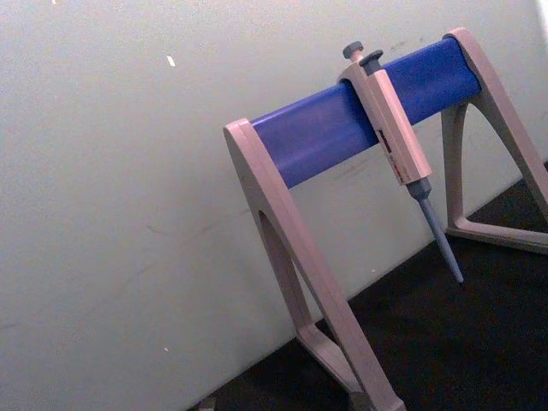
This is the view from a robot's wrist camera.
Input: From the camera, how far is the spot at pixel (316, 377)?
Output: 32.1 cm
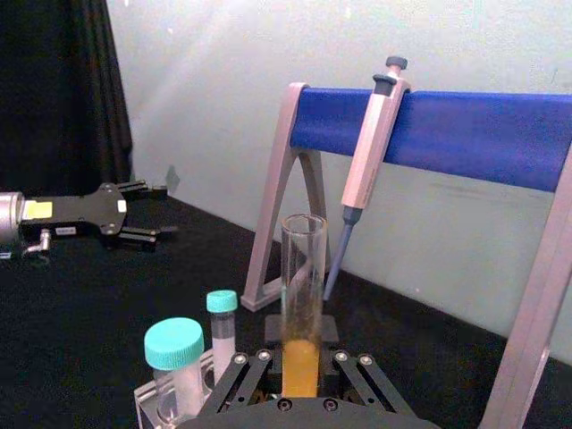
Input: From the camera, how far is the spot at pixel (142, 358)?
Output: 35.6 cm
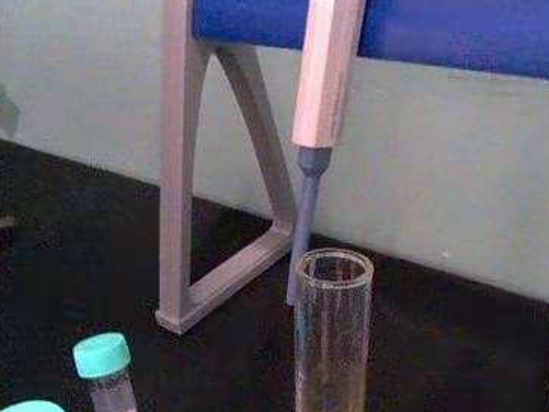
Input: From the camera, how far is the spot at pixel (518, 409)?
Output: 34.8 cm
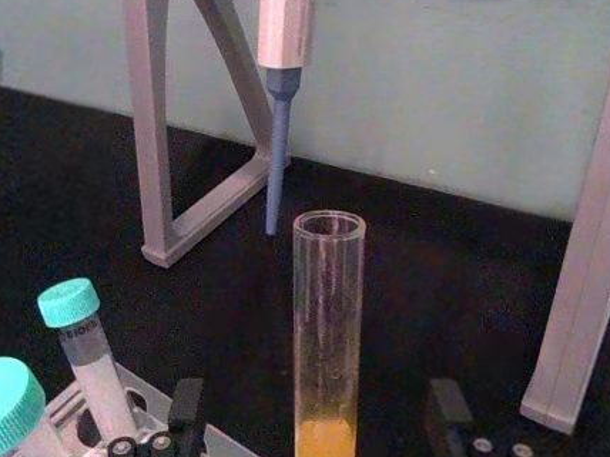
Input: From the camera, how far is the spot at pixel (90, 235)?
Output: 46.0 cm
